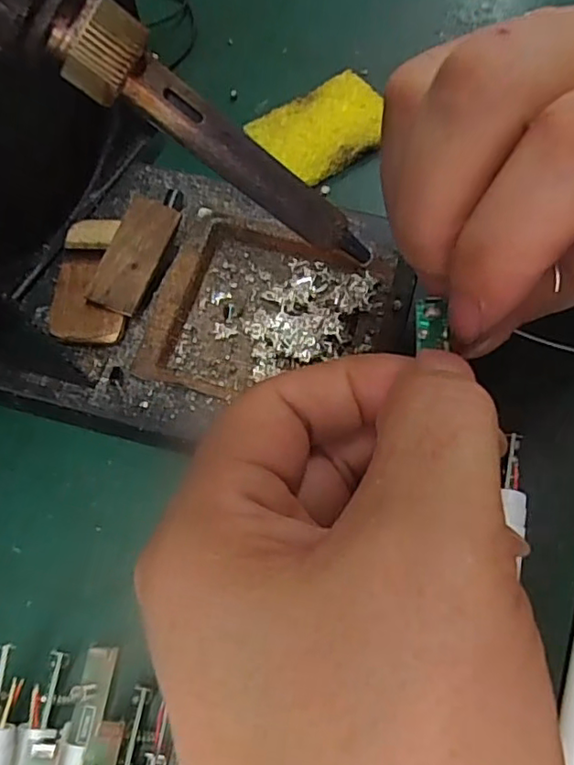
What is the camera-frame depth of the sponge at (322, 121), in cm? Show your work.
Opposite edges: (271, 156), (381, 96)
True size parallel to the image plane ≈ 5.1 cm
Size in pixels = √((381 - 271)² + (156 - 96)²) = 125 px
Focal length ≈ 590 px
Depth = focal length · true size / size in pixels = 590 · 5.1 / 125 = 24.1 cm
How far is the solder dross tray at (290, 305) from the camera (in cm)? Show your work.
Opposite edges: (160, 285), (399, 345)
True size parallel to the image plane ≈ 8.5 cm
Size in pixels = √((399 - 160)² + (345 - 285)²) = 246 px
Depth = focal length · true size / size in pixels = 590 · 8.5 / 246 = 20.4 cm
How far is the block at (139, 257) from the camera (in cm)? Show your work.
Opposite edges: (159, 201), (108, 309)
True size parallel to the image plane ≈ 4.0 cm
Size in pixels = √((159 - 108)² + (309 - 201)²) = 119 px
Depth = focal length · true size / size in pixels = 590 · 4.0 / 119 = 19.8 cm
